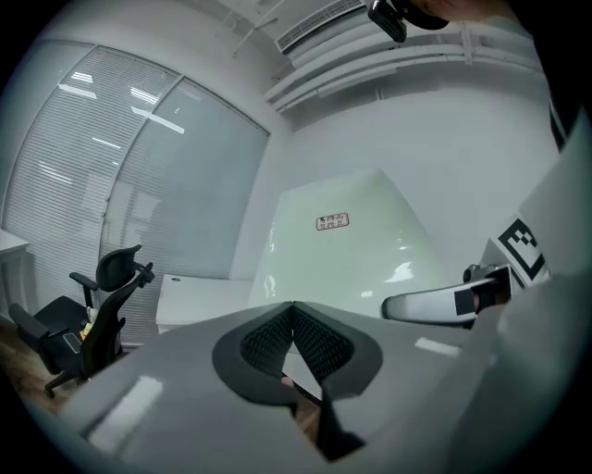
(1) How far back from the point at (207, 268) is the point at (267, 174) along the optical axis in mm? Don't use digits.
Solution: three hundred ninety millimetres
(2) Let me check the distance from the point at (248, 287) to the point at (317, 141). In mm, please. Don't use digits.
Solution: one thousand six hundred sixty millimetres
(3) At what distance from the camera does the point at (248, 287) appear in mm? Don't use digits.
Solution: one thousand one hundred seventy-three millimetres
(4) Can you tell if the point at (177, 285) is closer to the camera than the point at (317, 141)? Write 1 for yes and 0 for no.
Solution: 1
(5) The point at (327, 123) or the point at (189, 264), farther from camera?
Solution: the point at (327, 123)
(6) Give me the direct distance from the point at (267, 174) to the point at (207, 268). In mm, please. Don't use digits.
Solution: one thousand one hundred thirty-six millimetres
